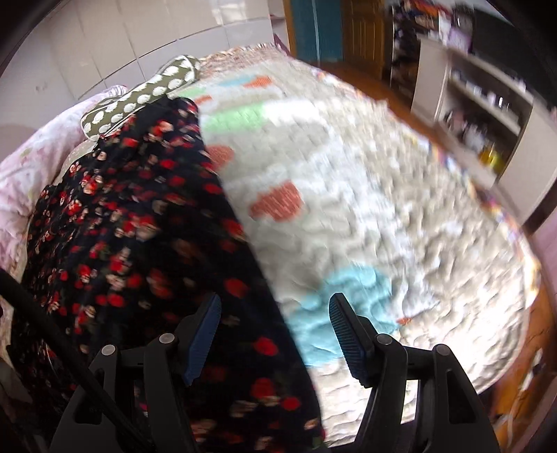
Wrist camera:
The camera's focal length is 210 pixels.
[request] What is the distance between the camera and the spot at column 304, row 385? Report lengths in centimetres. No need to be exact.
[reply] Around 11 cm
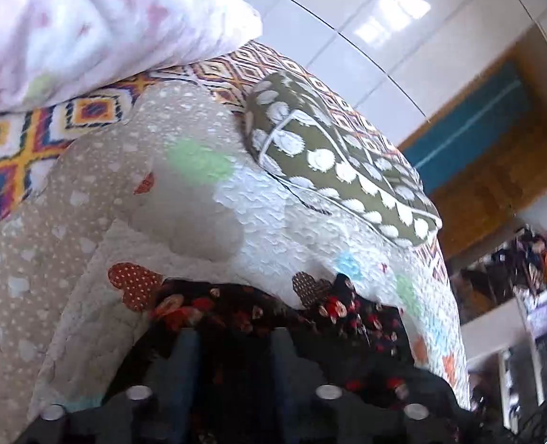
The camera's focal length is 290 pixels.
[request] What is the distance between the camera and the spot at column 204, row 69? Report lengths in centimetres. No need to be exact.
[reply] Around 57 cm
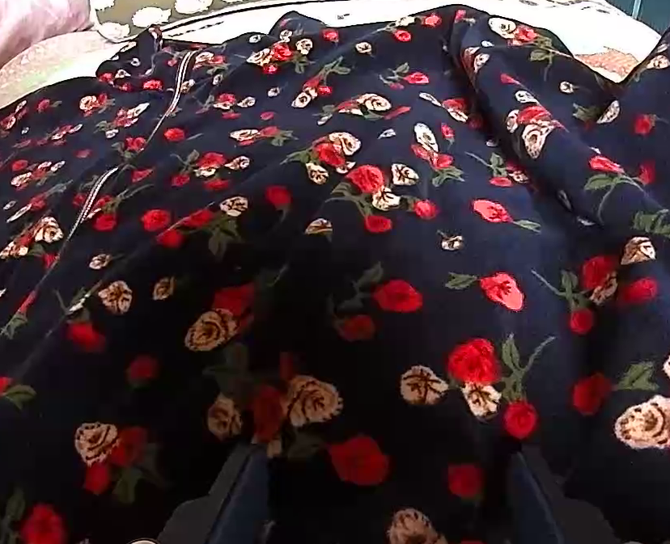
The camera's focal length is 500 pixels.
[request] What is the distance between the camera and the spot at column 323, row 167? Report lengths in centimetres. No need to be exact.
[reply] Around 20 cm
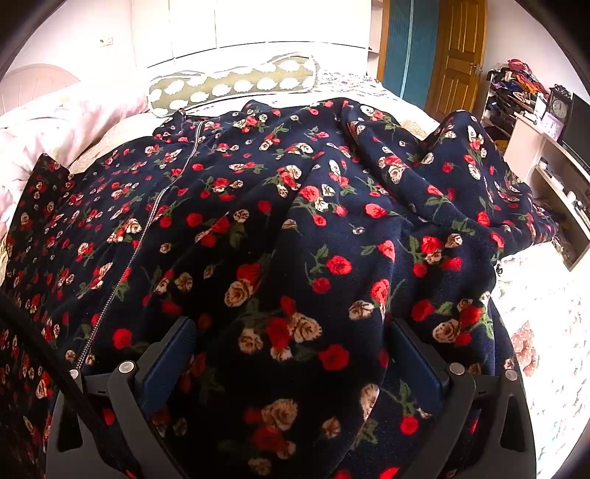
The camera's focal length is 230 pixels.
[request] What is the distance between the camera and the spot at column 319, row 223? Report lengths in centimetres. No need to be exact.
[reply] Around 14 cm
